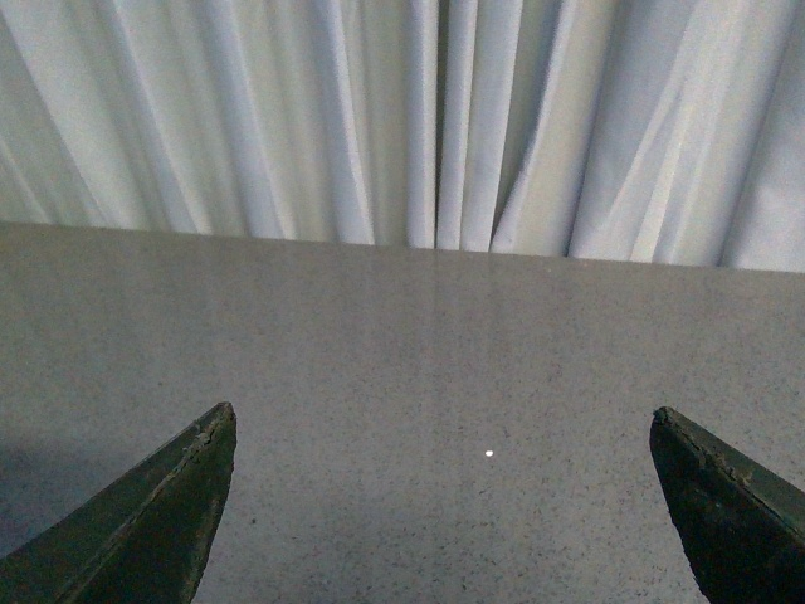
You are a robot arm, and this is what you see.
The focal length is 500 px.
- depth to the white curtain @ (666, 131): 20.2 inches
